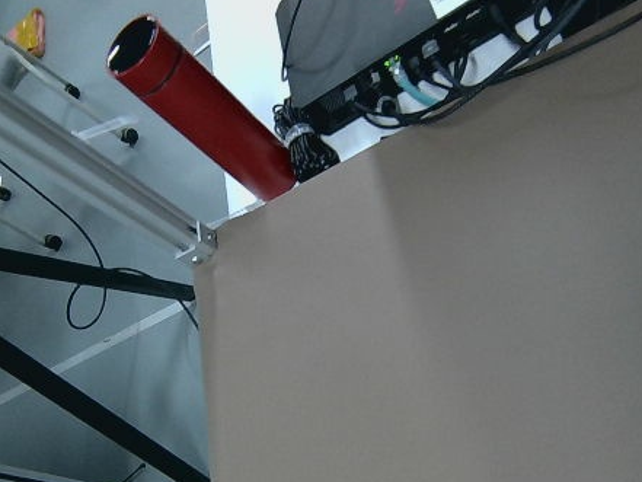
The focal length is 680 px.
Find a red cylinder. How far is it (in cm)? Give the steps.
Position in the image: (201, 112)
Opposite edges: (120, 33), (281, 192)
Span in the image = sqrt((281 - 120)^2 + (192 - 33)^2) = 226 px
Real span: about 19.6 cm
Depth = focal length * real span / span in the image = 680 * 19.6 / 226 = 59.0 cm
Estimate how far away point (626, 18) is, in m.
0.529
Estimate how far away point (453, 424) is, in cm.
49.1
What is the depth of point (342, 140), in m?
0.667
